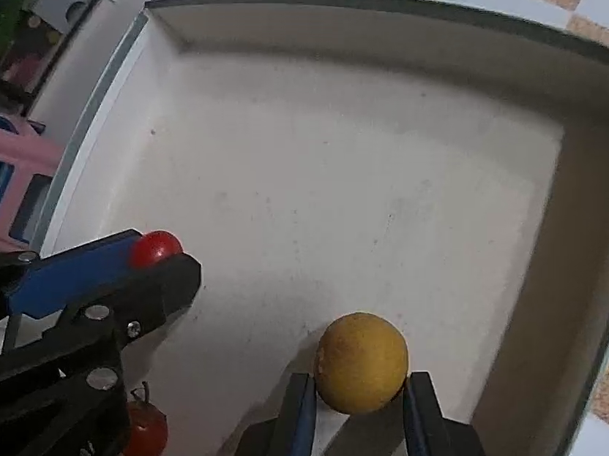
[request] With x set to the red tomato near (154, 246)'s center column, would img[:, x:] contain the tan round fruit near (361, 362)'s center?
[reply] yes
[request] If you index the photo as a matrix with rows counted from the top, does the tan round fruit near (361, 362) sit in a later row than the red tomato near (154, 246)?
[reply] yes
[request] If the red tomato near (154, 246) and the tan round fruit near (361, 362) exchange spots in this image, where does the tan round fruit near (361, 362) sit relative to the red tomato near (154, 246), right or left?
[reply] left
